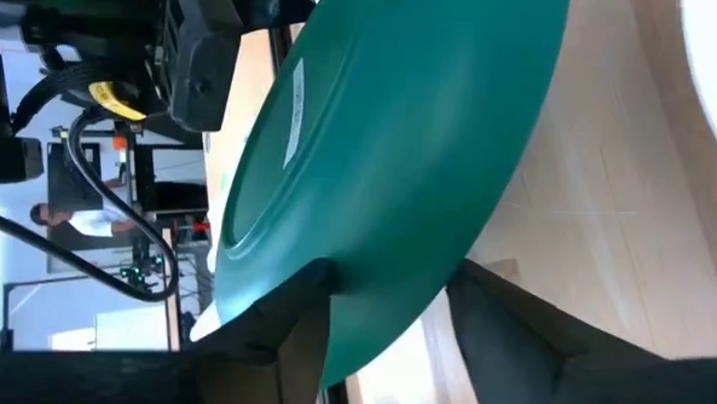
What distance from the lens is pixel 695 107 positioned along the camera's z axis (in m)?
0.128

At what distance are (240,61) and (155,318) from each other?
8.803ft

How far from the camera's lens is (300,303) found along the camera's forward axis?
0.243ft

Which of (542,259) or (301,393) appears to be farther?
(542,259)

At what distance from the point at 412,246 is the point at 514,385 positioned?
0.035 m

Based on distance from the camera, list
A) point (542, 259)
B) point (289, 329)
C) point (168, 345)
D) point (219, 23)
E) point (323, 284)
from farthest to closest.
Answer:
1. point (168, 345)
2. point (542, 259)
3. point (219, 23)
4. point (323, 284)
5. point (289, 329)

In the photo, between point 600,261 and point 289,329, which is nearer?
point 289,329

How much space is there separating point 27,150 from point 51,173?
3.303 m

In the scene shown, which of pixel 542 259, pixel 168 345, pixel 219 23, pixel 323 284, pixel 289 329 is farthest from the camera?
pixel 168 345

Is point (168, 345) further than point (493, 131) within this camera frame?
Yes

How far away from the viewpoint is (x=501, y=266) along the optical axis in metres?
0.201

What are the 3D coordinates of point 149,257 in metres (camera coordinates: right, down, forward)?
(-1.651, 0.434, 3.032)

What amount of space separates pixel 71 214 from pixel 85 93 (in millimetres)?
3229

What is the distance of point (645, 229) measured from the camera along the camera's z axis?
0.142 m

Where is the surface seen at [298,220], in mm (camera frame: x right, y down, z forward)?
(-16, 5, 106)

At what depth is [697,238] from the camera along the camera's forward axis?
0.422ft

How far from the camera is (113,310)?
290.5cm

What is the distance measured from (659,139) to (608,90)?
2.7 centimetres

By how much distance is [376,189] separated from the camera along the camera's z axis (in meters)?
0.092

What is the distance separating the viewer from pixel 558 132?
0.171m

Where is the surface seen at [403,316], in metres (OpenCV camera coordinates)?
(0.011, 0.028, 0.096)

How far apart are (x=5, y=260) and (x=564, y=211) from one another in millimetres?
3845

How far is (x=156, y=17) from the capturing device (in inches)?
7.66
